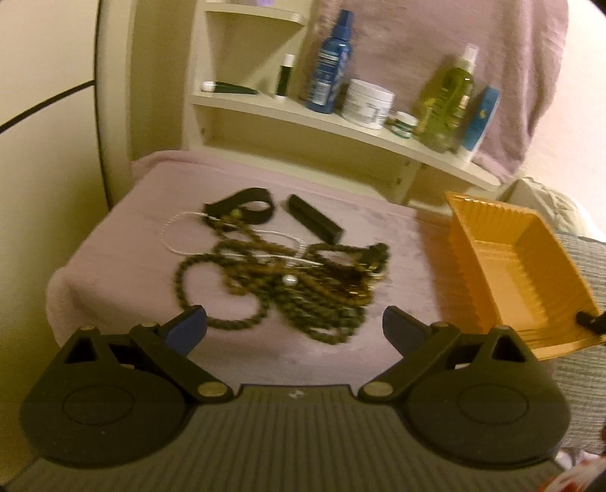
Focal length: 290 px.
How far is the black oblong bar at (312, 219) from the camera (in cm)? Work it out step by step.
Physical size: about 7.5 cm
Edge pixels: (286, 200), (340, 240)
Apparent size = sqrt((340 - 286)^2 + (240 - 200)^2) = 67 px
Depth = focal length * physical size / apparent size = 290 * 7.5 / 67 = 32.5 cm
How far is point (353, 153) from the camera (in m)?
0.439
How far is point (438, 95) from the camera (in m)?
0.329
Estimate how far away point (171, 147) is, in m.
0.475
